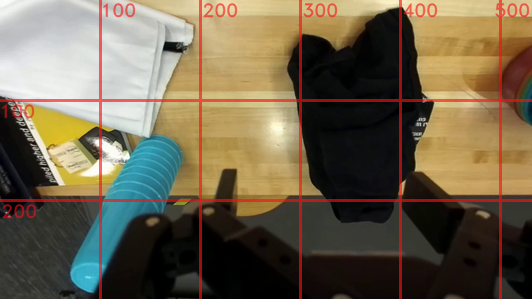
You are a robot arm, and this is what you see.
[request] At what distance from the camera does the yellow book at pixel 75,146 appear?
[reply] Its depth is about 480 millimeters.
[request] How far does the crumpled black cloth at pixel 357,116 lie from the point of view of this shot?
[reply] It's roughly 345 millimeters from the lens.
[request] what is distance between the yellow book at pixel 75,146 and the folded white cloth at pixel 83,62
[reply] It's about 149 millimeters.
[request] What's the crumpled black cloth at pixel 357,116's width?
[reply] Probably around 195 millimeters.
